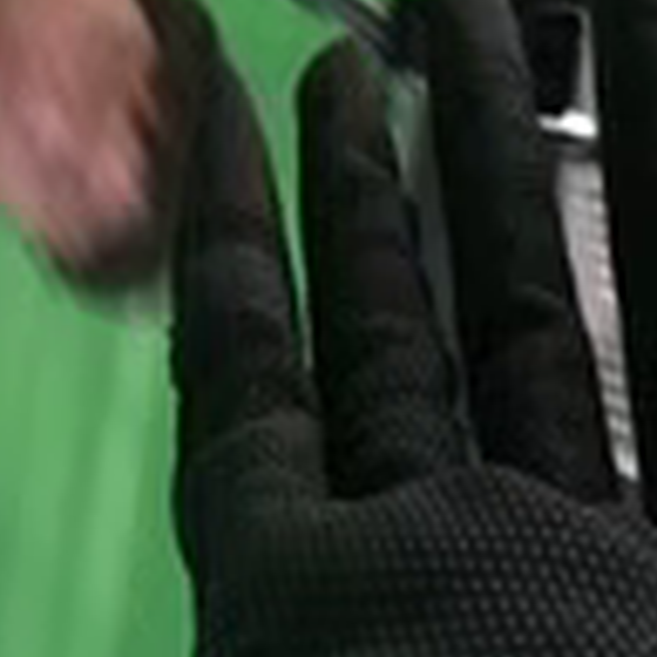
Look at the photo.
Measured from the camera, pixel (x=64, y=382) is 1.22m away.
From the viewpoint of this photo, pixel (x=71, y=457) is 1.23m away.
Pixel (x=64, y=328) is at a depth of 1.21m.
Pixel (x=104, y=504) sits 1.26m from the camera.
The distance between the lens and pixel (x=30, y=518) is 1.21m.
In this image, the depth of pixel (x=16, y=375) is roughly 1.18m.
